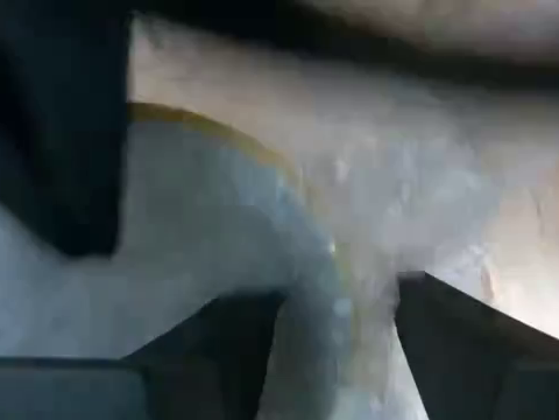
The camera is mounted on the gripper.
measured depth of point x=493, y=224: 17 centimeters.
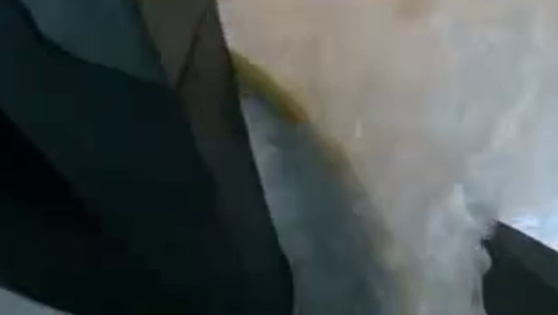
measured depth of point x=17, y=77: 4 centimeters.
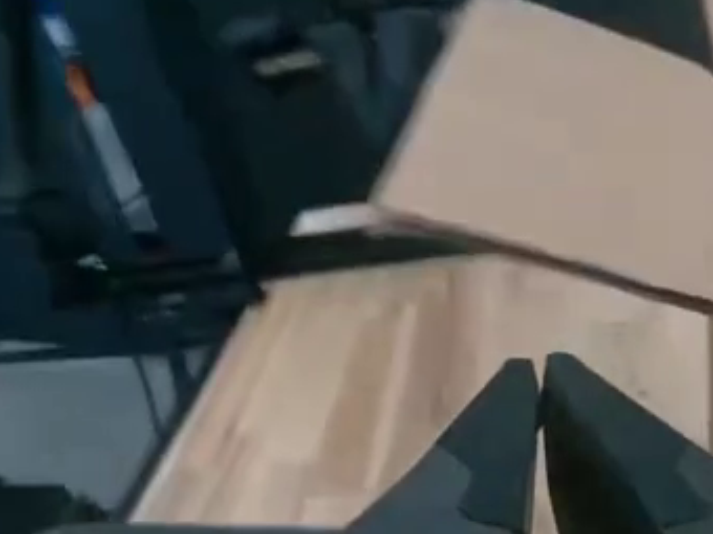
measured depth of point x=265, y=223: 85 centimeters.
